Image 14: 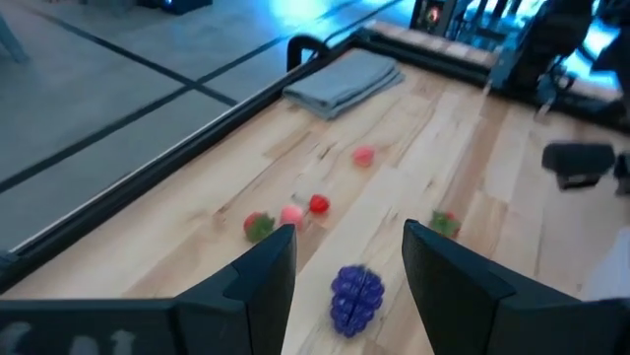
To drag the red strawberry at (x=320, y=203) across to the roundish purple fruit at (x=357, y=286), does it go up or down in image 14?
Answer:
down
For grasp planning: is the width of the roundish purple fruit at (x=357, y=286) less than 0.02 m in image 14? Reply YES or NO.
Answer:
NO
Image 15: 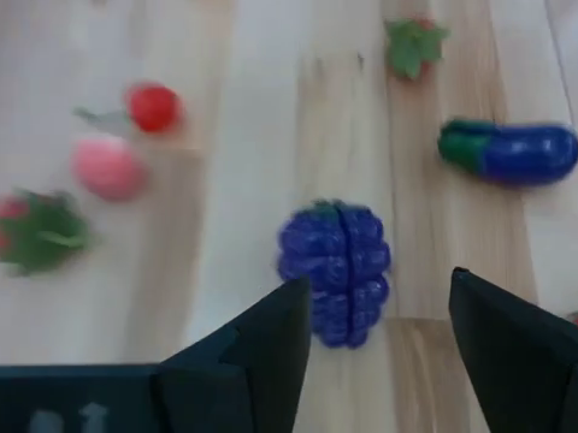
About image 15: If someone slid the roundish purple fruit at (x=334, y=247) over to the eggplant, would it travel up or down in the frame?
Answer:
up
